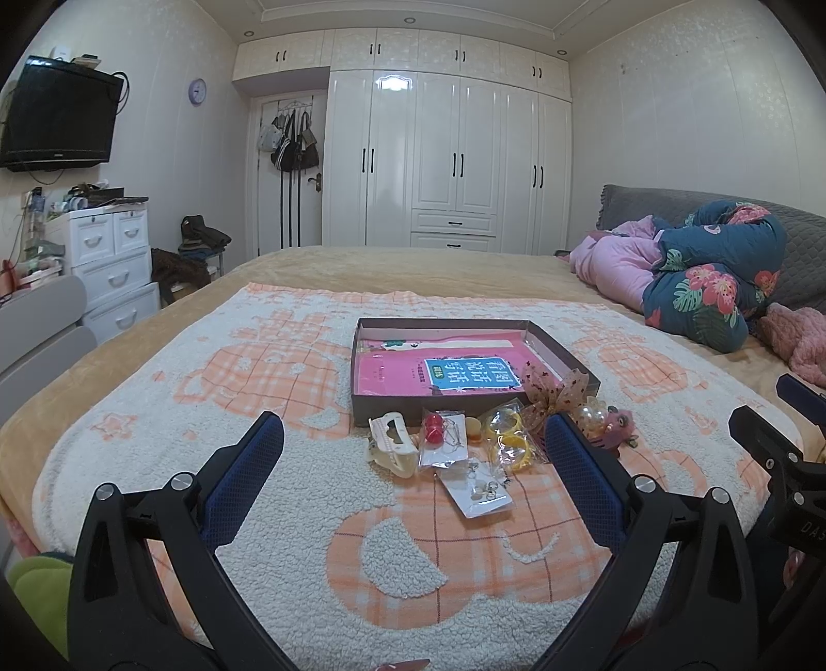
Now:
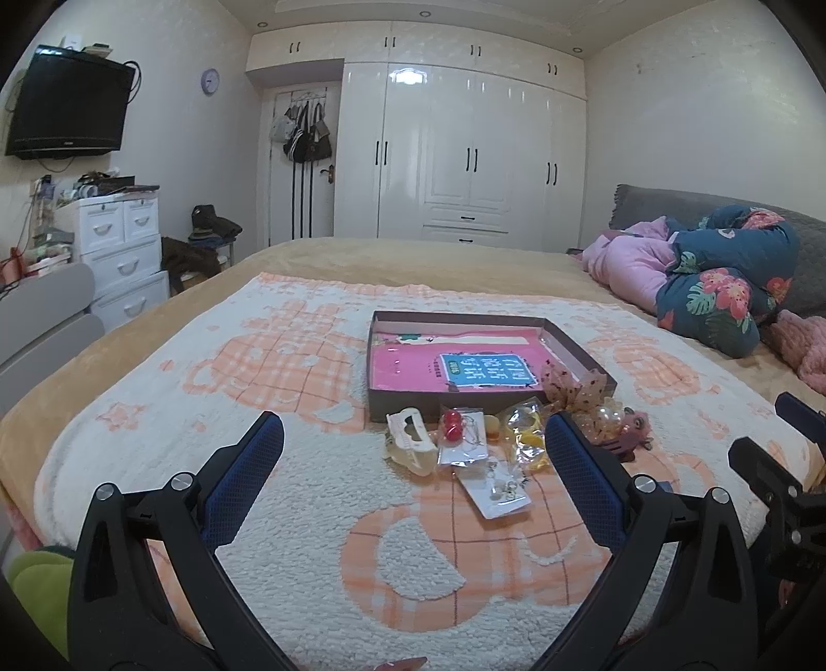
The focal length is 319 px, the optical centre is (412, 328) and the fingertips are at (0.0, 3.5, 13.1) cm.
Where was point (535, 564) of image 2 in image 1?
[517, 562]
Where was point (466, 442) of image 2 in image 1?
[447, 444]
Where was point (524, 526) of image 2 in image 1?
[505, 525]
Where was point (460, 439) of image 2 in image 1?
[441, 441]
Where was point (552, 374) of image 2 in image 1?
[533, 375]
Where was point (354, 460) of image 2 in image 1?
[339, 464]
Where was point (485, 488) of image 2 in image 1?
[466, 489]
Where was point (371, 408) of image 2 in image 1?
[356, 413]
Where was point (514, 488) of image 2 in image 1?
[495, 488]
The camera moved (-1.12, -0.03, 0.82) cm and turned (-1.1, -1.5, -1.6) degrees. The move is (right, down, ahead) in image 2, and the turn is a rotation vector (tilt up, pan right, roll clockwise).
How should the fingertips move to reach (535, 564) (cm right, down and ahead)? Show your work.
Same point in image 1: (517, 562)
Lens distortion: too large to triangulate
Estimated depth ≈ 16.0 cm
Right of the camera ≈ 8.3 cm
Down from the camera ≈ 16.1 cm
From the fingertips = (right, down, depth) - fingertips = (8.3, 16.1, 16.0) - (0.0, 3.5, 13.1) = (8.3, 12.6, 2.9) cm
Between the fingers? no
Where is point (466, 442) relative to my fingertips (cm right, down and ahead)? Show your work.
Same point in image 1: (447, 444)
Lens distortion: too large to triangulate
Estimated depth ≈ 25.5 cm
Right of the camera ≈ 4.5 cm
Down from the camera ≈ 9.7 cm
From the fingertips = (right, down, depth) - fingertips = (4.5, 9.7, 25.5) - (0.0, 3.5, 13.1) = (4.5, 6.2, 12.4) cm
Between the fingers? no
